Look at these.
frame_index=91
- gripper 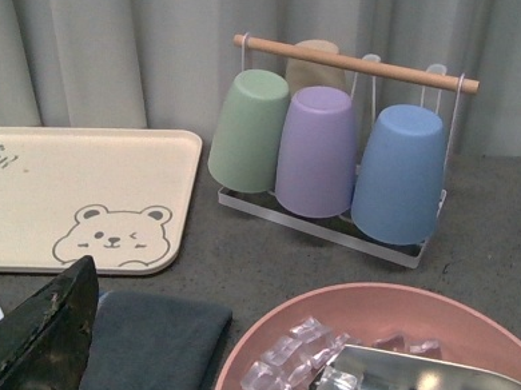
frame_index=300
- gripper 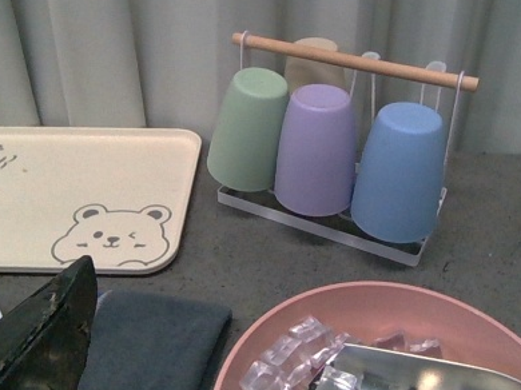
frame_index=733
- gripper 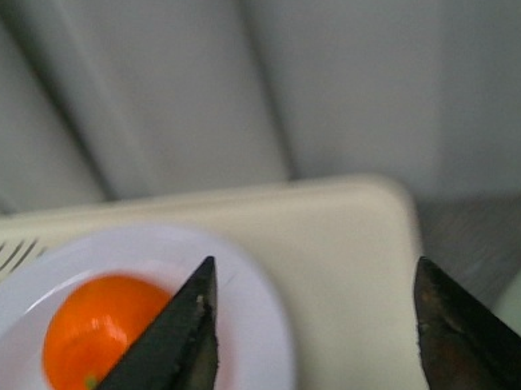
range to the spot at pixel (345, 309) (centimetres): 32.1
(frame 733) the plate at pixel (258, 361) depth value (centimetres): 29.4
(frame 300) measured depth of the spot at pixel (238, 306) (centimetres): 48.5
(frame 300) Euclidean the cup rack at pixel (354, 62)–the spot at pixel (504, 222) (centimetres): 25.2
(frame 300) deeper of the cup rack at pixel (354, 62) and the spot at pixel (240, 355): cup rack at pixel (354, 62)
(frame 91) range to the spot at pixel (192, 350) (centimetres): 42.0
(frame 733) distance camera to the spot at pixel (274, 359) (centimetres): 29.0
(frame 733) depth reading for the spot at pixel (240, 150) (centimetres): 36.4
